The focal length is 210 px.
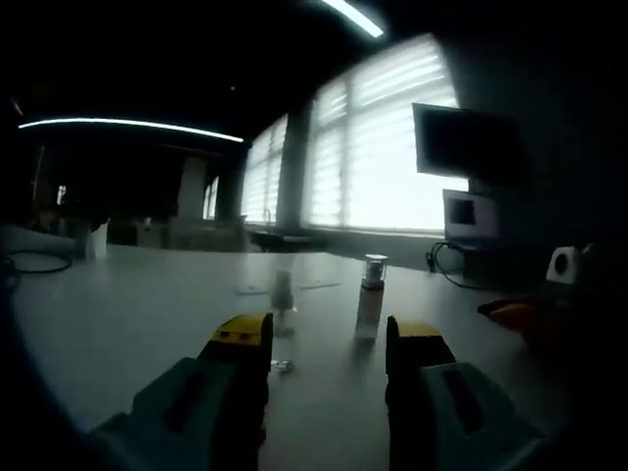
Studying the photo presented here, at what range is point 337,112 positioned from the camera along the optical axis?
1.896 m

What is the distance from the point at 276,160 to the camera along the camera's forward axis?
2.767 m

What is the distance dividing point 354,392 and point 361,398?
0.012 meters

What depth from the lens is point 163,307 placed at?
0.275m

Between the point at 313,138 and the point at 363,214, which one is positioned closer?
the point at 363,214

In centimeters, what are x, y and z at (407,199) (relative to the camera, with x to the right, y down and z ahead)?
(61.1, -17.1, 130.7)

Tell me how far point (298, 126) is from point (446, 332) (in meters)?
2.614

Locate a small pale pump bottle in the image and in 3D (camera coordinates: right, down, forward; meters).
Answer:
(370, 304), at (0.071, 0.105, 0.256)

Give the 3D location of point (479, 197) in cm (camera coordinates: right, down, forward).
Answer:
(77.2, -13.0, 76.6)

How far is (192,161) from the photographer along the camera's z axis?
12.589 feet

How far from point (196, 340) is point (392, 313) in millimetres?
336

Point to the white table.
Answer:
(128,314)

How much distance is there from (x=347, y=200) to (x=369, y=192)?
226 mm

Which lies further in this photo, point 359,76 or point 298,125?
point 298,125

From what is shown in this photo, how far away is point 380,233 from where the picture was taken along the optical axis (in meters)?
1.432

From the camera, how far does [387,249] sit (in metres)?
1.379

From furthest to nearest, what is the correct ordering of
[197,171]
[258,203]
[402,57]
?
[197,171]
[258,203]
[402,57]

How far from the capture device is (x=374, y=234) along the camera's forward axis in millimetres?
1471

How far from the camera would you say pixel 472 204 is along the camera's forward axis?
76.7cm
